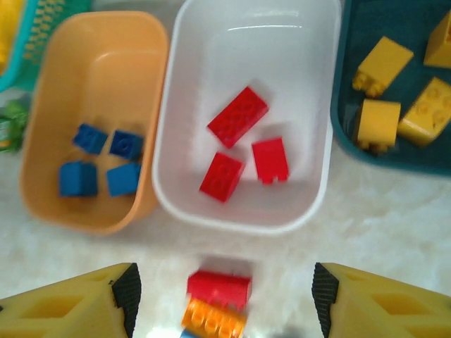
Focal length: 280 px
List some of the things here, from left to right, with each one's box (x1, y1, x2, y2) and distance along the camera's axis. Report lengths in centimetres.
green plastic basket: [0, 0, 92, 92], 31.1 cm
green plastic toy: [0, 101, 29, 152], 39.5 cm
orange plastic bin: [20, 11, 168, 234], 37.7 cm
blue toy brick: [59, 161, 97, 196], 33.2 cm
blue toy brick: [73, 123, 108, 155], 35.0 cm
blue toy brick: [106, 163, 141, 196], 31.6 cm
blue toy brick: [110, 130, 143, 160], 32.9 cm
white plastic bin: [153, 0, 341, 234], 31.6 cm
yellow toy brick: [182, 299, 247, 338], 28.8 cm
red toy brick: [187, 270, 252, 311], 27.6 cm
red toy brick: [199, 152, 245, 202], 29.7 cm
red toy brick: [208, 87, 268, 149], 29.8 cm
red toy brick: [252, 137, 289, 184], 27.7 cm
dark teal plastic bin: [331, 0, 451, 176], 28.6 cm
yellow toy brick: [352, 37, 414, 98], 25.6 cm
yellow toy brick: [354, 99, 401, 153], 25.1 cm
yellow toy brick: [397, 77, 451, 146], 25.4 cm

